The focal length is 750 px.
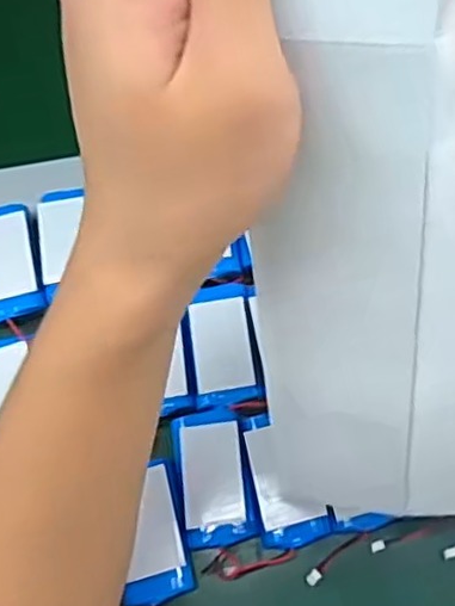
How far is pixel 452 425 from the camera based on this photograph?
0.921 ft

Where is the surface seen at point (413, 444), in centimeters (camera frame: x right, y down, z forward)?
(7.3, 5.5, 28.8)

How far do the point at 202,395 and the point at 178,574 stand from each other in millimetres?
89

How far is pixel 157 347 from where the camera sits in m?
0.241

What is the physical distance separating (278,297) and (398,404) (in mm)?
62

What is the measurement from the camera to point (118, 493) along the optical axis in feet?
0.926

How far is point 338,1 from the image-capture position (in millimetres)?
176

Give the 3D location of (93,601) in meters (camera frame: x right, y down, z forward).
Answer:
(-0.049, 0.113, 0.301)

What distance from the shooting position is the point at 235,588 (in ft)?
1.285

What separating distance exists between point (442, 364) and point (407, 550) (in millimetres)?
168

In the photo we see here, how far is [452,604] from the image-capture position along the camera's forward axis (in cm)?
38.4

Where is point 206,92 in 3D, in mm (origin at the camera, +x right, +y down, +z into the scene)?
(-5, -50, 177)

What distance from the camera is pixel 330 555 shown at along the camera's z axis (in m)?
0.389

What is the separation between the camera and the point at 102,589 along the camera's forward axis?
303 millimetres

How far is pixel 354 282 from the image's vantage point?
242 mm

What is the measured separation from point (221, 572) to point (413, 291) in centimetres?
21.9
